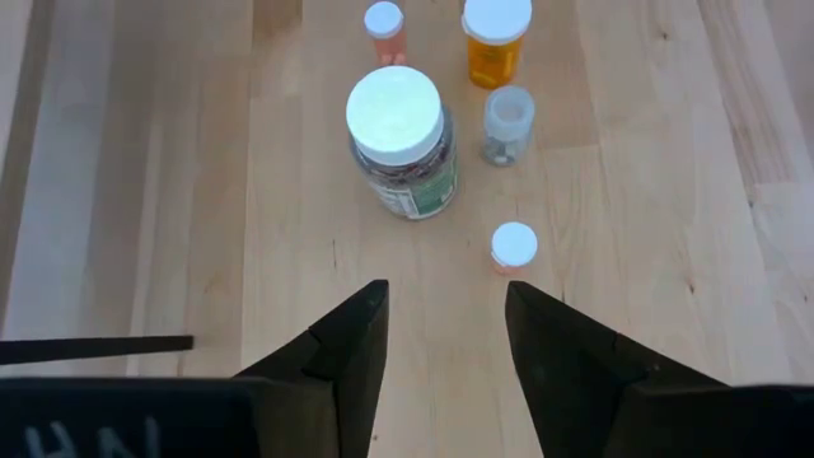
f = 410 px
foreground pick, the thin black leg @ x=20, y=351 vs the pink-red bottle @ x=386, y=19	The thin black leg.
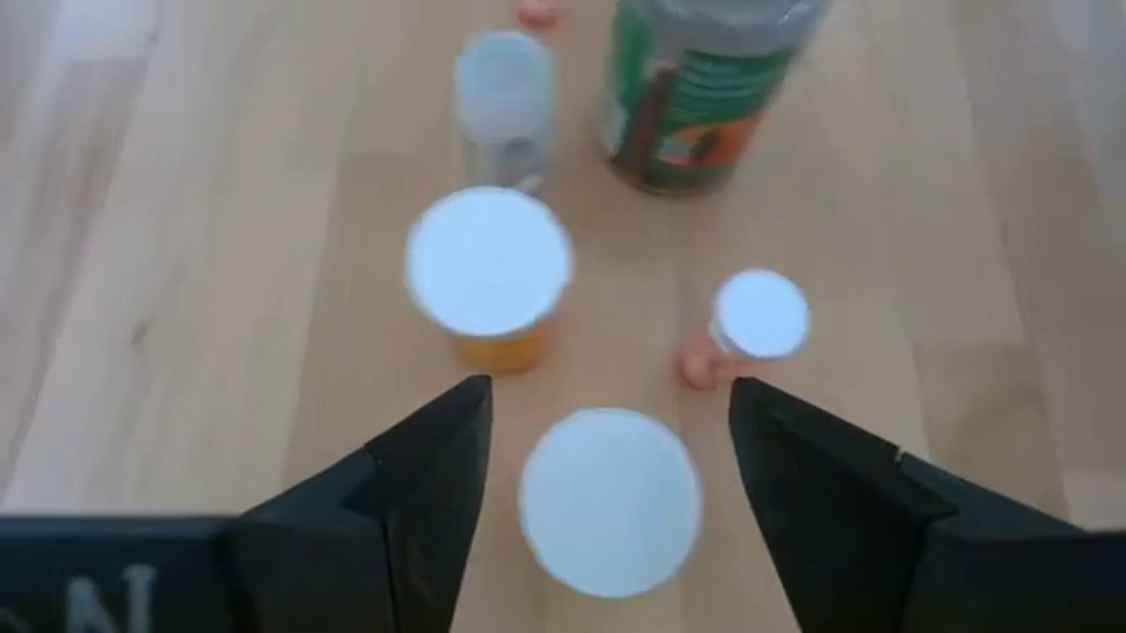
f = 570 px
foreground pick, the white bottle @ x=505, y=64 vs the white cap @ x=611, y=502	The white cap.
